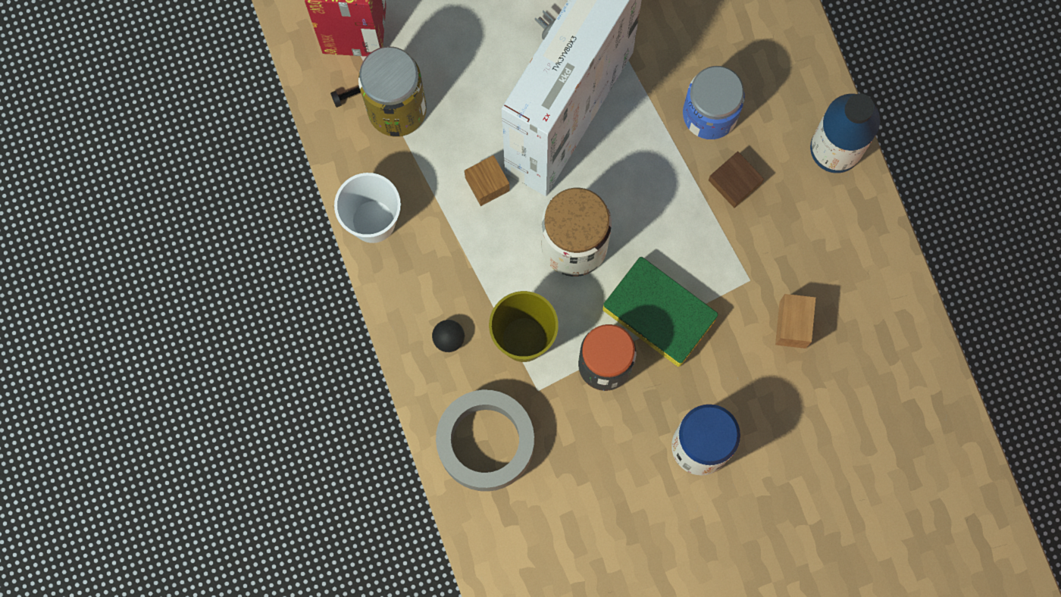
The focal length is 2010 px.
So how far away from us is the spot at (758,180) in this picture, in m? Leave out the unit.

2.31

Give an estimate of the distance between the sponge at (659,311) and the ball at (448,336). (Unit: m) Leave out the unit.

0.24

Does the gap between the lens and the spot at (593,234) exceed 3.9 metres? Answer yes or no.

no

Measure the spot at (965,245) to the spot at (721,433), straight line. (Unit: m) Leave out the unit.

1.25

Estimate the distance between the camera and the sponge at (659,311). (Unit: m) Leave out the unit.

2.27

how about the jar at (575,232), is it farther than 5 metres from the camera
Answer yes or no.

no

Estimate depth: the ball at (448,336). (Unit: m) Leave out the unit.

2.26

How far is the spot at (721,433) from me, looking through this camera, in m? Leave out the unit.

2.15

